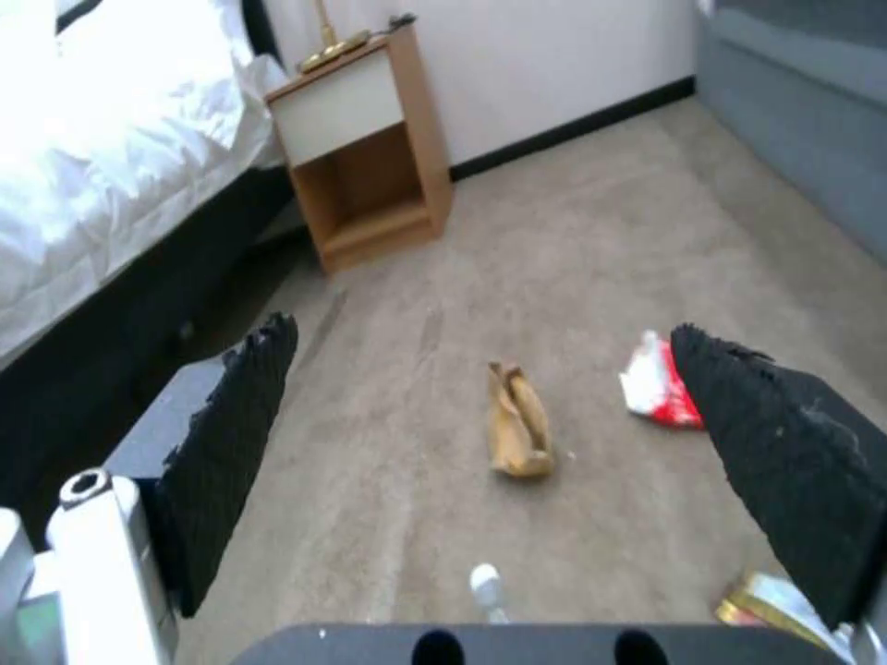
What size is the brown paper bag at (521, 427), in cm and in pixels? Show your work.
Actual span ≈ 14.6 cm
Edges: (521, 370), (521, 477)
Span in pixels = 477 - 370 = 107 px
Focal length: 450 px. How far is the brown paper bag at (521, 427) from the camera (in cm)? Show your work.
Distance from the camera = focal length · actual span / span in pixels = 450 · 14.6 / 107 = 61.4 cm
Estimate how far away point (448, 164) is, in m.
1.621
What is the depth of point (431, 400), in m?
0.829
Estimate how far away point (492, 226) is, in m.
1.280
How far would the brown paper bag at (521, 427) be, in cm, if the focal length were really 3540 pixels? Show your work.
Distance from the camera = focal length · actual span / span in pixels = 3540 · 14.6 / 107 = 483.0 cm
